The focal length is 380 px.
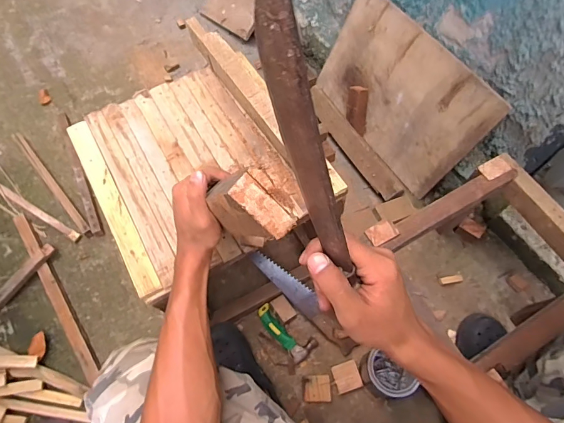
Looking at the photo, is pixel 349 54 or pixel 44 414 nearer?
pixel 44 414

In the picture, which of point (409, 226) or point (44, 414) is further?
point (44, 414)

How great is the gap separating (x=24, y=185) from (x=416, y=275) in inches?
45.05

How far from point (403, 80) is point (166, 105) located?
0.652 metres

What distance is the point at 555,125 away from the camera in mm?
836

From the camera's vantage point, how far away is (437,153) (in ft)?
3.418

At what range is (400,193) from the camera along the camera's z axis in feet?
3.442

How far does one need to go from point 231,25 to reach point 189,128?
0.762 metres

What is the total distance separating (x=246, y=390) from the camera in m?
0.517

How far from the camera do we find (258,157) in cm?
68.3

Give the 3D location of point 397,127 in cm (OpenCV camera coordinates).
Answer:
(32.9, -23.9, 110.7)

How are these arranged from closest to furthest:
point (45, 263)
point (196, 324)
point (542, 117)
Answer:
point (196, 324)
point (542, 117)
point (45, 263)

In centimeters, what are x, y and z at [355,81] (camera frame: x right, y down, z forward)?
(22.1, -39.5, 116.8)

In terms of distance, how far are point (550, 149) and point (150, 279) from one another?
0.895 m

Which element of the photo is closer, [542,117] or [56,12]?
[542,117]

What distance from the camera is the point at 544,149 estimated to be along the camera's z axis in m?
0.890

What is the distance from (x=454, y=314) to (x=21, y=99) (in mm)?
1475

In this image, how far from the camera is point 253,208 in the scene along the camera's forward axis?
30.4 cm

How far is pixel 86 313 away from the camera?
38.21 inches

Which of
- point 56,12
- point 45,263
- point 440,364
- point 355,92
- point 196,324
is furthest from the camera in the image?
point 56,12

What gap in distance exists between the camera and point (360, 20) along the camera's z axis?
1.078 meters

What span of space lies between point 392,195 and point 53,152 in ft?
3.312

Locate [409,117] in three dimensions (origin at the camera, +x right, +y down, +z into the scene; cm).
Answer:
(35.3, -25.9, 107.0)
